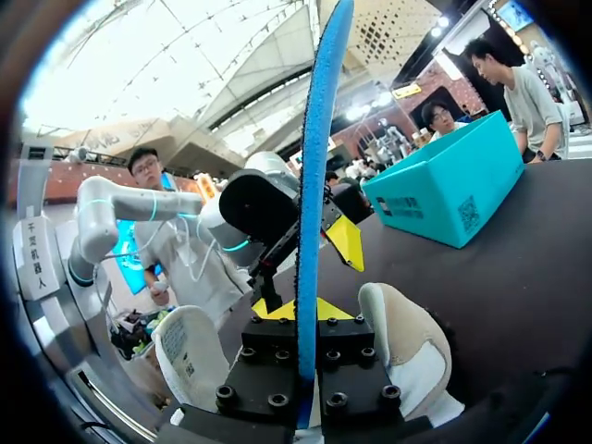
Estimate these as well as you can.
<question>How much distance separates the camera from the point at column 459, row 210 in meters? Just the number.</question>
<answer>0.22</answer>
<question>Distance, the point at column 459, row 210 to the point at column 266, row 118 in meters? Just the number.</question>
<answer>7.12</answer>
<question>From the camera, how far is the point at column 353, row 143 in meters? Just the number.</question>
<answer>6.33</answer>
